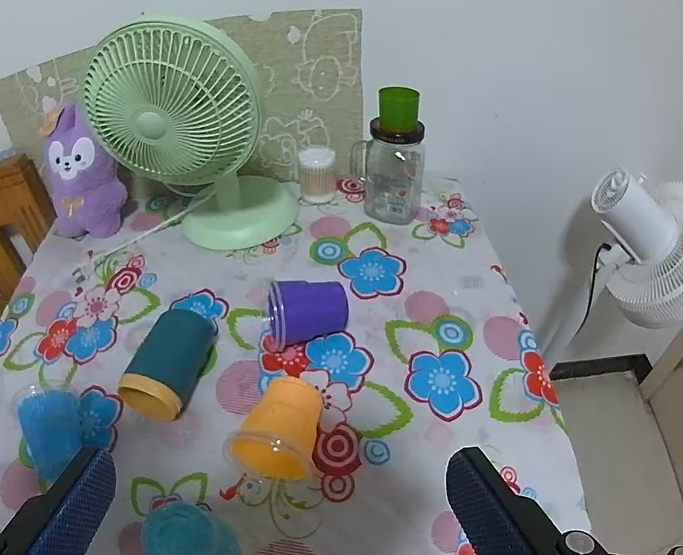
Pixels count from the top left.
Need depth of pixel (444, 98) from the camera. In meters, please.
Pixel (444, 98) sits about 0.636 m away.
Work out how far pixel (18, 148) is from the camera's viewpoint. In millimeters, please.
About 578 mm.
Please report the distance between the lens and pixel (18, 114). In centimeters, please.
Maybe 53.7 cm.
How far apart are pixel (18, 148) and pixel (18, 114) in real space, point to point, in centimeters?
They're about 6.8 cm apart.
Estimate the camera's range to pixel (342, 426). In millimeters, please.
The camera is 387 mm from pixel (342, 426).
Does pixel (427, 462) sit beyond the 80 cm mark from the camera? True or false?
false
